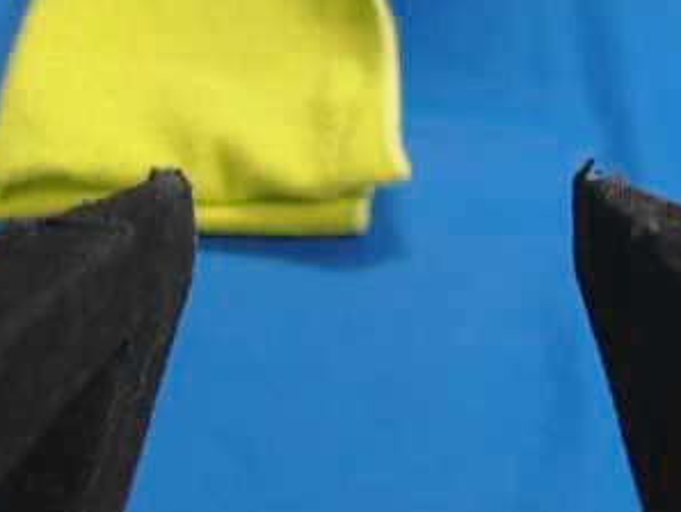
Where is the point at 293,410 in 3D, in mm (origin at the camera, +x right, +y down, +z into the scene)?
(-14, 47, 445)

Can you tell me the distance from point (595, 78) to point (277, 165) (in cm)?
15.1

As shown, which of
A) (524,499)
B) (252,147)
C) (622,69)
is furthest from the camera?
(622,69)

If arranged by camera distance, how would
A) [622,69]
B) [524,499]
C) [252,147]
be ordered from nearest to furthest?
[524,499] → [252,147] → [622,69]

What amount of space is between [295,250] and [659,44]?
7.66 inches

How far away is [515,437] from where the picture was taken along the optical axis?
443 millimetres

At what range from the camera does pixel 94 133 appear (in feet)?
1.647

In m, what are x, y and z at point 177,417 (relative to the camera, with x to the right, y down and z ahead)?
(-0.049, 0.048, 0.440)

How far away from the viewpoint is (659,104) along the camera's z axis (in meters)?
0.563

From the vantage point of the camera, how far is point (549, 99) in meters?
0.560

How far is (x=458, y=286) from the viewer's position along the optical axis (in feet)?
1.592

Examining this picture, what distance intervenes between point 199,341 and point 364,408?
0.057 metres

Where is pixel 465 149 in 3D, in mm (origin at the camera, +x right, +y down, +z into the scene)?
(46, -39, 536)

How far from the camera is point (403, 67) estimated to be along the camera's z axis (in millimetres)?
570

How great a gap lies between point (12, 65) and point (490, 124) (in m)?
0.178

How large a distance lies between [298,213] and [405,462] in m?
0.101

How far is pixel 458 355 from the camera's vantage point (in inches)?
18.27

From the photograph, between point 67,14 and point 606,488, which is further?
point 67,14

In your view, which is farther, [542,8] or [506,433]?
[542,8]

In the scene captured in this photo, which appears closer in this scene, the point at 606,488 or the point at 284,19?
the point at 606,488

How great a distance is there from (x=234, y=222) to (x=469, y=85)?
125 mm

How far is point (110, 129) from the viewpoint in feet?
1.654

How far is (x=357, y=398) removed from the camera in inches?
17.69
